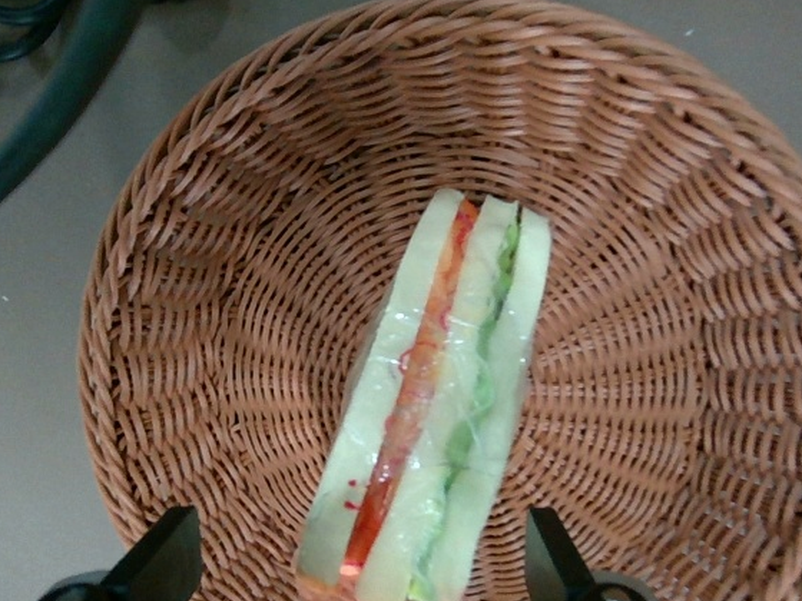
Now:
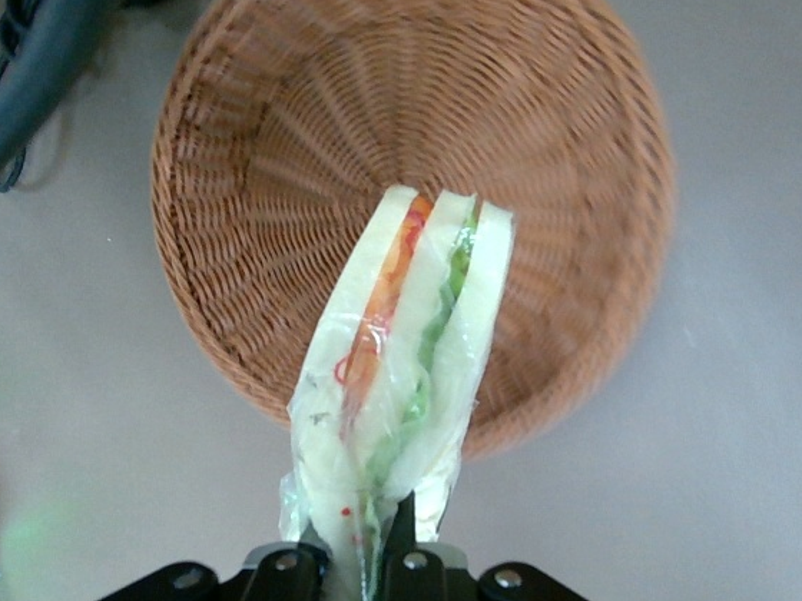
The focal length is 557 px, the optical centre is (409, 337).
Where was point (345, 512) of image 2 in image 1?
moved
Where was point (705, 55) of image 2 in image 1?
out of view
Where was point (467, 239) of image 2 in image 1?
moved
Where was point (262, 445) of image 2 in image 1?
out of view
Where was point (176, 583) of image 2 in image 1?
on the gripper
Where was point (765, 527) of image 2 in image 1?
out of view
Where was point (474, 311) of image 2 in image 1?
moved
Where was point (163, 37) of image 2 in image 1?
[160, 52]
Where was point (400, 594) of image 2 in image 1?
on the gripper
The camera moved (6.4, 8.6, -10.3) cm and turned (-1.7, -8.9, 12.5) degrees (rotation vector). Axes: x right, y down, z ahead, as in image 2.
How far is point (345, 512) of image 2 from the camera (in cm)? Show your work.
In image 1: it moved, so can't triangulate
Depth by eye ≈ 13.0 cm
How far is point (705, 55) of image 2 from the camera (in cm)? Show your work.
In image 1: out of view, so can't triangulate
Depth by eye ≈ 29.5 cm
